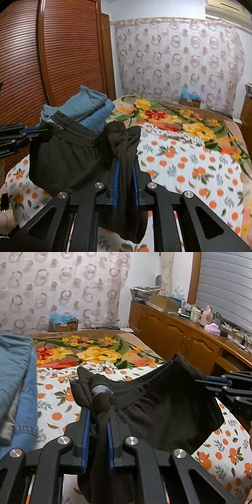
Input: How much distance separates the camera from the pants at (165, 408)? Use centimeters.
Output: The pants at (165, 408) are at a depth of 17.6 cm.
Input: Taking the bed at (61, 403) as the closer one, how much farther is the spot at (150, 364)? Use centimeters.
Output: The depth gap between the bed at (61, 403) and the farther spot at (150, 364) is 77.0 cm.
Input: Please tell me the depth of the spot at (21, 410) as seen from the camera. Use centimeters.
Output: The camera sees the spot at (21, 410) at a depth of 18.7 cm.
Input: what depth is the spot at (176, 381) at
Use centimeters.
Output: The spot at (176, 381) has a depth from the camera of 18.3 cm.
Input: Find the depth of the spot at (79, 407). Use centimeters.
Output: The camera sees the spot at (79, 407) at a depth of 30.9 cm.
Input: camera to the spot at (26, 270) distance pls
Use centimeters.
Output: In this image, the depth of the spot at (26, 270) is roughly 121.4 cm.
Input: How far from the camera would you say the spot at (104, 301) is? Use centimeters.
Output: The spot at (104, 301) has a depth from the camera of 191.6 cm.
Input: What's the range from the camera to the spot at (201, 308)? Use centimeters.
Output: The camera sees the spot at (201, 308) at a depth of 166.6 cm.
